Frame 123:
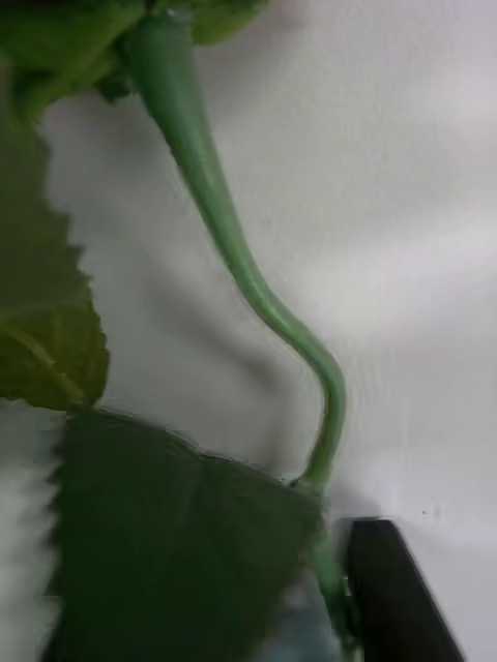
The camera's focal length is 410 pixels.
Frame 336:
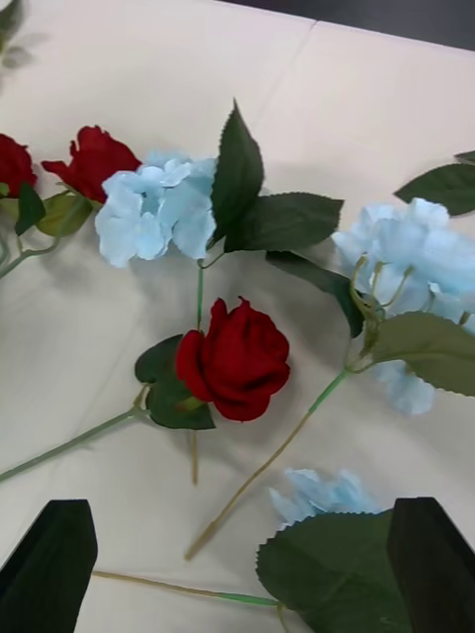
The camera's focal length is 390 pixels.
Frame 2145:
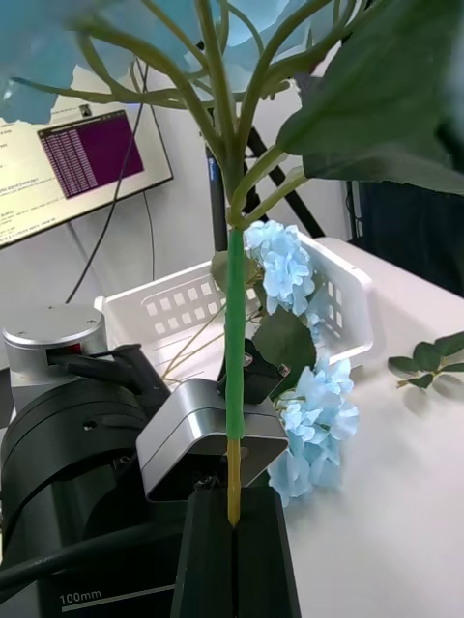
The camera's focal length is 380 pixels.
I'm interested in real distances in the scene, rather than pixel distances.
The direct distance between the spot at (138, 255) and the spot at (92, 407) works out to two hundred centimetres.
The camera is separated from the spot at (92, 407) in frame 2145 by twenty centimetres.
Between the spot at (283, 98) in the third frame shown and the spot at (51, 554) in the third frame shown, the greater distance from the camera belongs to the spot at (283, 98) in the third frame shown.
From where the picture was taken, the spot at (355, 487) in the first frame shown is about nine centimetres away.
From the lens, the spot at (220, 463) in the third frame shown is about thirteen centimetres away.
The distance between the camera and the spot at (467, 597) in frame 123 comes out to ten centimetres.
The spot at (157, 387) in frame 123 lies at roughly nine centimetres from the camera.
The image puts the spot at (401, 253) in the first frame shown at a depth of eight centimetres.
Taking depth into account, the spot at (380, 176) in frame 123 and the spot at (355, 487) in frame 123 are seven centimetres apart.
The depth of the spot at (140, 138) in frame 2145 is one hundred seventy-eight centimetres.
